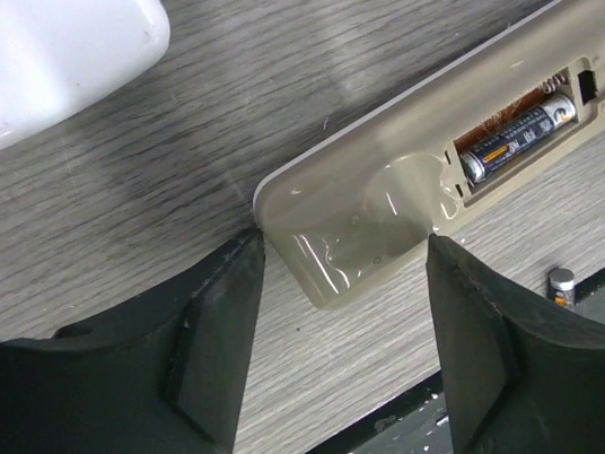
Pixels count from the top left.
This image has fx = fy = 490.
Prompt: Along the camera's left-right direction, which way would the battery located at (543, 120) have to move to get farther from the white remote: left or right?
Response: right

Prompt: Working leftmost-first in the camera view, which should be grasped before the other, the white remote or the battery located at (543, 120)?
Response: the white remote

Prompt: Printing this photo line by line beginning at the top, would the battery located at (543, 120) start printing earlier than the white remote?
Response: no

